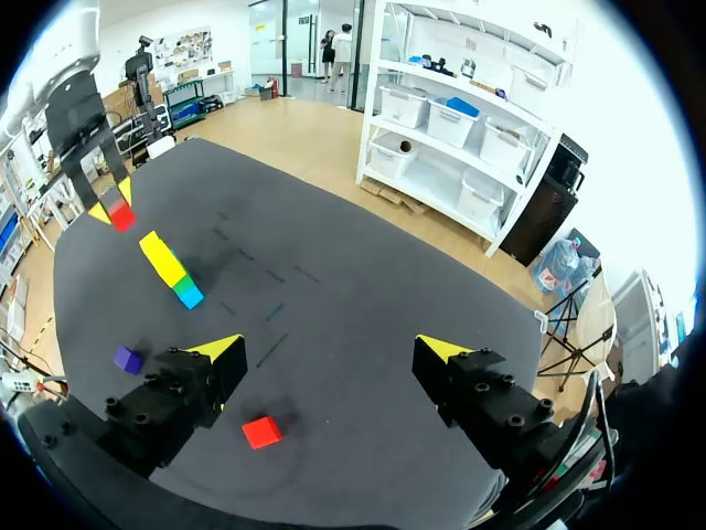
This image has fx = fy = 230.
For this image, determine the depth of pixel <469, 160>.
Close to 42.4 inches.
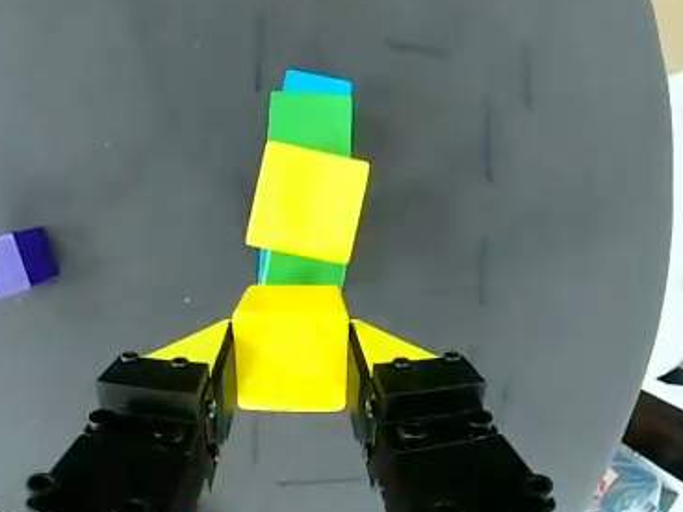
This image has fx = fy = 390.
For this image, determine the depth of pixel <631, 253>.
Close to 9.5 inches.
